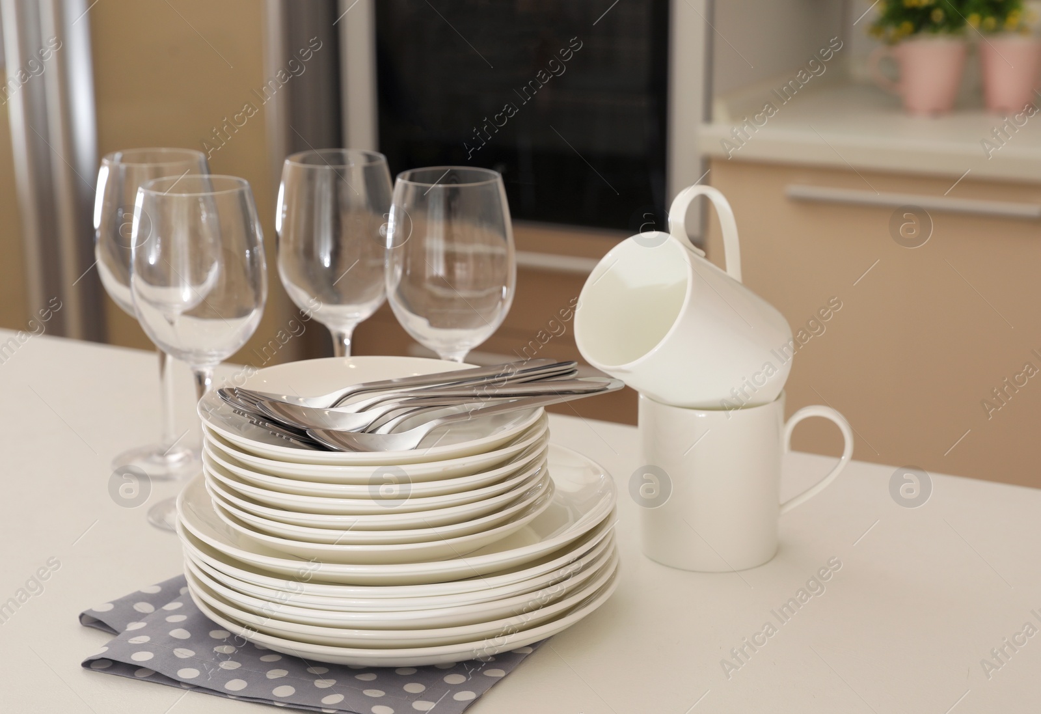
In camera coordinates, the white ceramic mug at (683, 319) has a depth of 77.1cm.
Going straight from the point at (457, 271) to the white ceramic mug at (683, 319) covers 17.2cm.
Looking through the camera, the point at (691, 522) is about 81.6cm away.
From the camera's viewpoint, the closer of the point at (472, 401) and the point at (457, 271) is the point at (472, 401).
